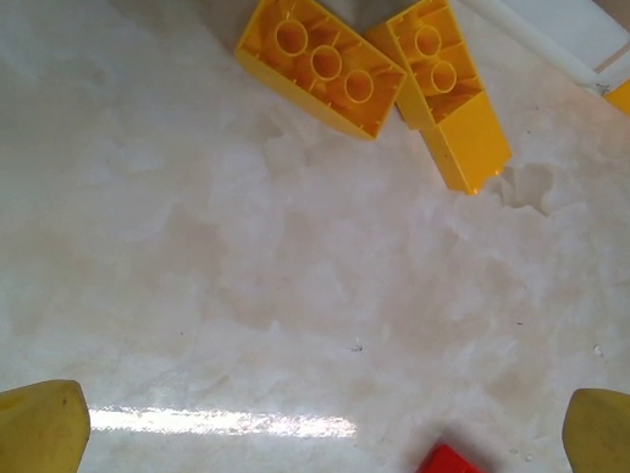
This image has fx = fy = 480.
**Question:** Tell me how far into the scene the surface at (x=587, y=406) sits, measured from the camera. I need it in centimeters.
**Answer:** 9 cm

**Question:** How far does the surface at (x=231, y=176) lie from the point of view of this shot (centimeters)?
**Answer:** 19 cm

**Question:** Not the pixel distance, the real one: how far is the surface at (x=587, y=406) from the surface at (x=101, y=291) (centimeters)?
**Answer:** 16 cm

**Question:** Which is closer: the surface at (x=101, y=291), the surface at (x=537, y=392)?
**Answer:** the surface at (x=101, y=291)

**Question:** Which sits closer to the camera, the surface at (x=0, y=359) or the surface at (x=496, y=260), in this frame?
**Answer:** the surface at (x=0, y=359)

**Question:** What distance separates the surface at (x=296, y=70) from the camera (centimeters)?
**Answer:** 18 cm

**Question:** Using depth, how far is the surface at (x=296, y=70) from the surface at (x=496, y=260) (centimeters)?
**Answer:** 15 cm

